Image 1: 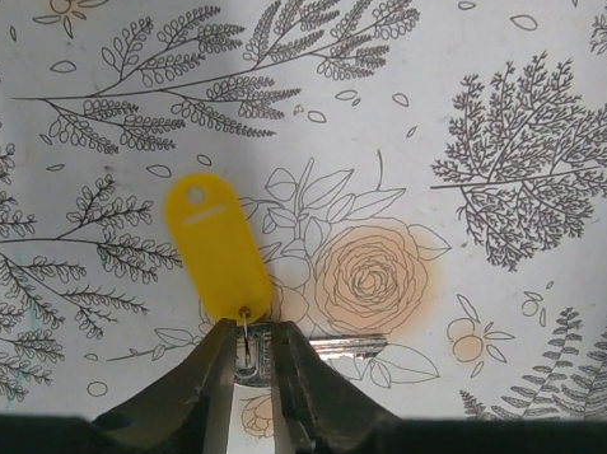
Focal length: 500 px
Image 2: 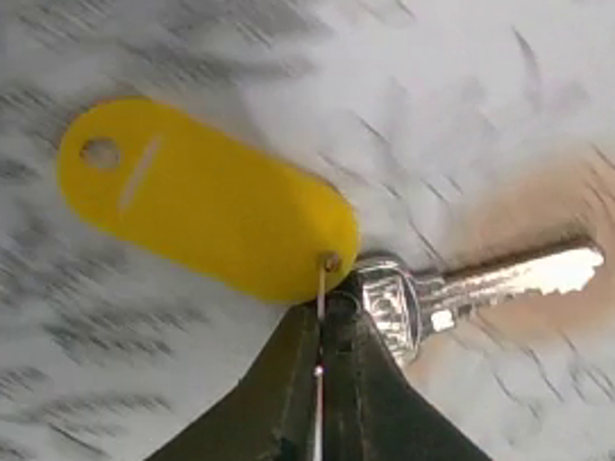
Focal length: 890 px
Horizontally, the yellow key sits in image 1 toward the left.
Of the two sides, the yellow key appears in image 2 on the left.
